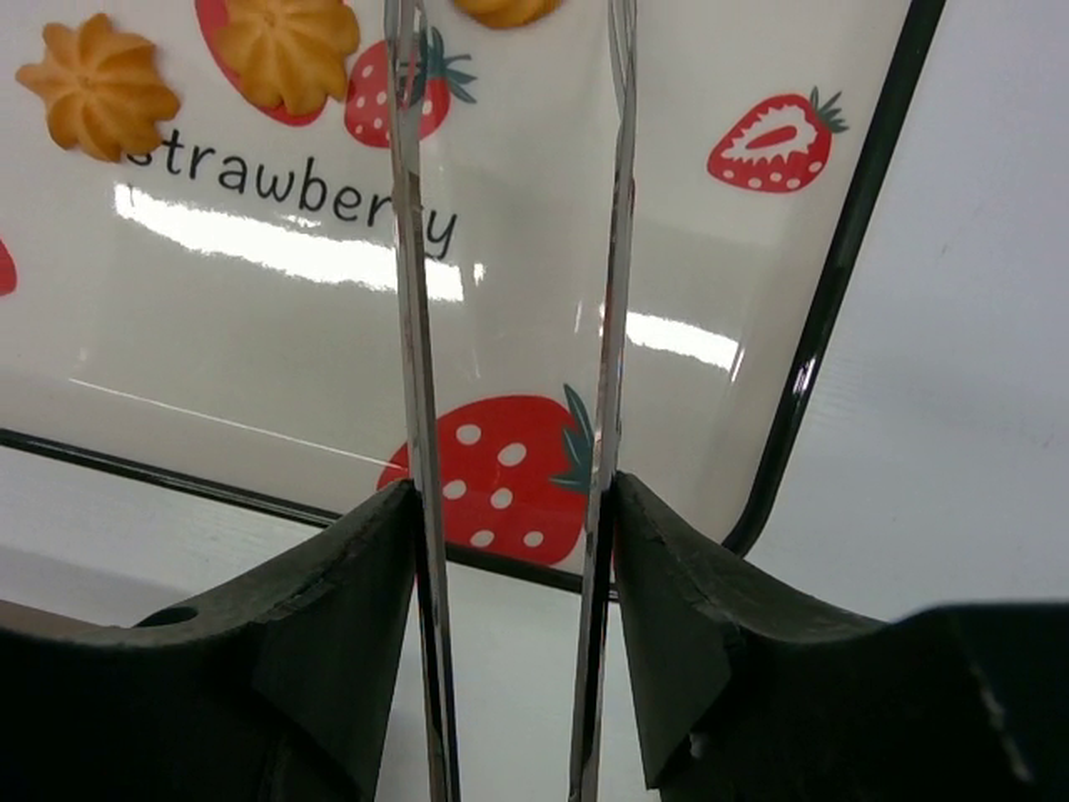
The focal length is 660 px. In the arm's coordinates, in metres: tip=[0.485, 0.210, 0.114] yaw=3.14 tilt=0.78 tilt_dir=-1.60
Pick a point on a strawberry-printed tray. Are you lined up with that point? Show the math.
Strawberry-printed tray: pixel (197, 284)
Where the gripper would land, going straight down: (516, 440)
Error right in the image ~ -0.104 m
Error up in the image ~ 0.054 m
Image right, in the arm's axes = (cos(yaw), sin(yaw)) = (cos(3.14), sin(3.14)) = (-1.000, 0.002)
Image up, in the arm's axes = (-sin(yaw), cos(yaw)) = (-0.002, -1.000)
Move = error right * image right + error up * image up = -0.104 * (-1.000, 0.002) + 0.054 * (-0.002, -1.000) = (0.104, -0.054) m
Target = tip + move = (0.485, 0.210) + (0.104, -0.054) = (0.589, 0.156) m
Distance to move = sqrt(0.104**2 + (-0.054)**2) = 0.117 m
Lined up (within 0.02 m)? 0.117 >= 0.02, so no
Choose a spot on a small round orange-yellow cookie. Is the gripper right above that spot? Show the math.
Small round orange-yellow cookie: pixel (106, 96)
Where the gripper would land, going straight down: (516, 440)
Error right in the image ~ -0.125 m
Error up in the image ~ 0.111 m
Image right, in the arm's axes = (cos(yaw), sin(yaw)) = (cos(3.14), sin(3.14)) = (-1.000, 0.002)
Image up, in the arm's axes = (-sin(yaw), cos(yaw)) = (-0.002, -1.000)
Move = error right * image right + error up * image up = -0.125 * (-1.000, 0.002) + 0.111 * (-0.002, -1.000) = (0.125, -0.111) m
Target = tip + move = (0.485, 0.210) + (0.125, -0.111) = (0.610, 0.099) m
Distance to move = sqrt(0.125**2 + (-0.111)**2) = 0.167 m
Lined up (within 0.02 m)? 0.167 >= 0.02, so no
